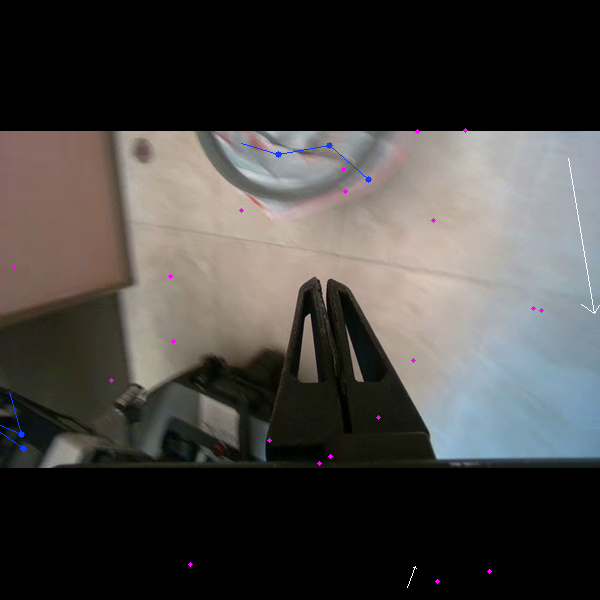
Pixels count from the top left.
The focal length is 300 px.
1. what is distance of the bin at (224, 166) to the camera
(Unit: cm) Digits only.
39.9
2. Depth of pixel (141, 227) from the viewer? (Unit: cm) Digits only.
86.1
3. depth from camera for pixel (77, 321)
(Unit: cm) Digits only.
85.2
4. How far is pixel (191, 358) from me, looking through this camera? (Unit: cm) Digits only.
92.6
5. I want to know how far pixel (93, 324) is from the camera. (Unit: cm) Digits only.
90.1
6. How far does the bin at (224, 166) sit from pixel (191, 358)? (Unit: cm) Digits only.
67.7
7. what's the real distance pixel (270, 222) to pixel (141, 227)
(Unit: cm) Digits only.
41.6
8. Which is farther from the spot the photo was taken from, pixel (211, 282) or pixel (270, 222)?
pixel (211, 282)
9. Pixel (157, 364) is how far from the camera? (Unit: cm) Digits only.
100.9
